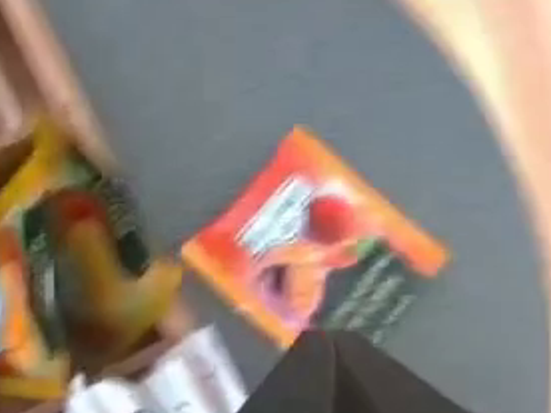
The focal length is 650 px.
Please tell me the depth of the grey round mat seen at 438,154 as seen from the camera. (Unit: centimetres) No need to be exact. Just the number.
26
How far back from the lens is pixel 376,154? (Unit: centimetres) No need to be exact. Just the number.
25
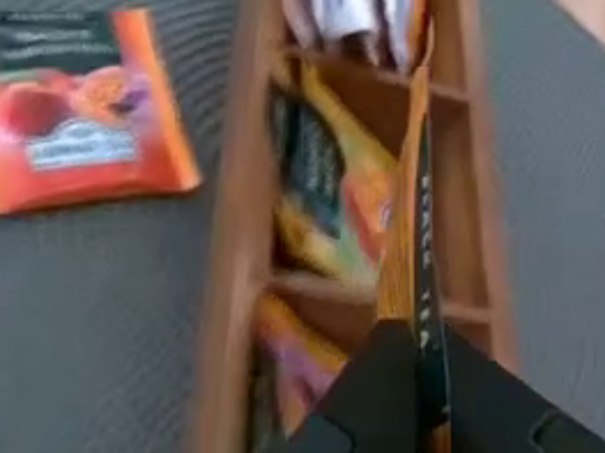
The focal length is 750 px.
Please tell me the depth of pixel 238,217 as seen from the camera. (Unit: centimetres) No need to be exact. Just the number.
20
How far back from the lens is pixel 102,396? (Unit: centimetres) No need to be exact. Just the number.
21
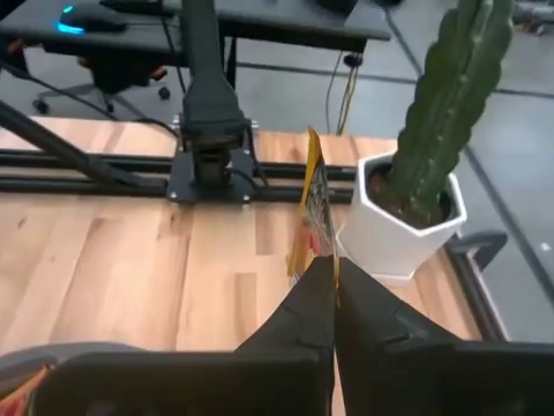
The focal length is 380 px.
Please tell me the depth of the white pot seen at 407,220 as seen from the camera. (Unit: centimetres) No need to be exact. Just the number.
44
How far back from the lens is pixel 42,108? (Unit: centimetres) No need to be exact. Just the number.
192
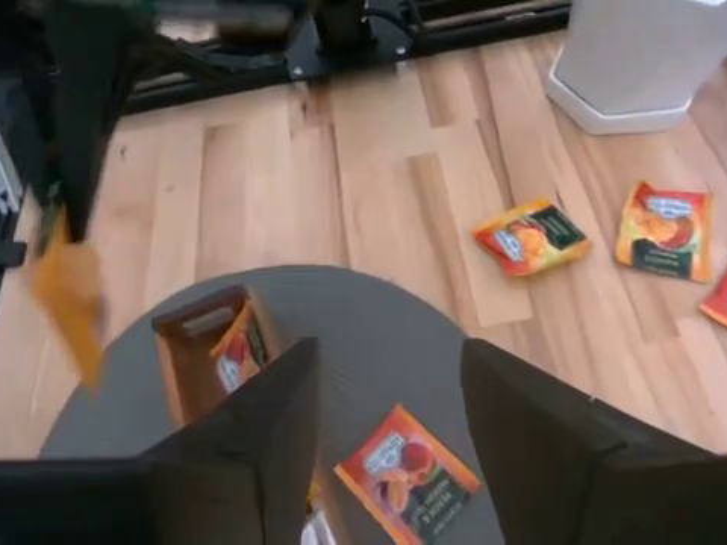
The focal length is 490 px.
Please tell me the depth of pixel 153,143 as seen from the camera. (Unit: centimetres) No need to be exact. Just the number.
51
How far back from the lens is the sachet seen at 406,477? (Unit: centimetres) No need to be exact. Just the number.
33
